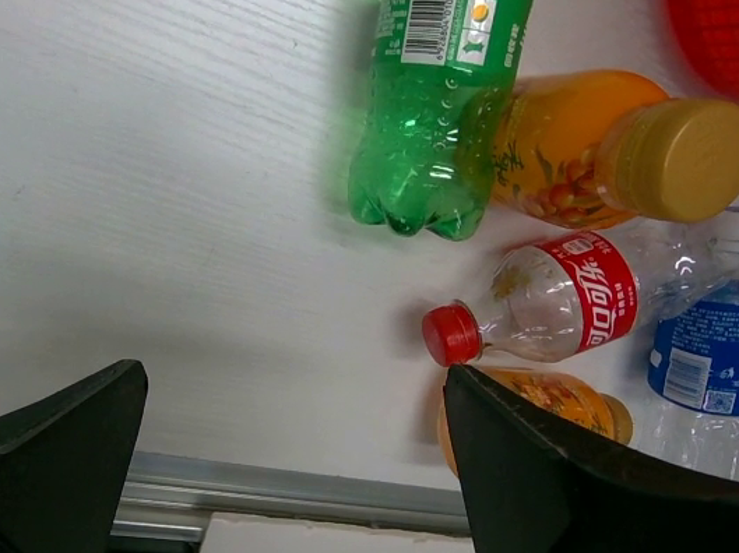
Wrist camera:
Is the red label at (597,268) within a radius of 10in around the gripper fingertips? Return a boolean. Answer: True
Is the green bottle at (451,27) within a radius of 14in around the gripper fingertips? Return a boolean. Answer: True
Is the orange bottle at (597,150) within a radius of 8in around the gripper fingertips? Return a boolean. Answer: True
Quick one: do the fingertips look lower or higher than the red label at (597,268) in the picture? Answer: Lower
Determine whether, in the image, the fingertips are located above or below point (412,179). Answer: Below
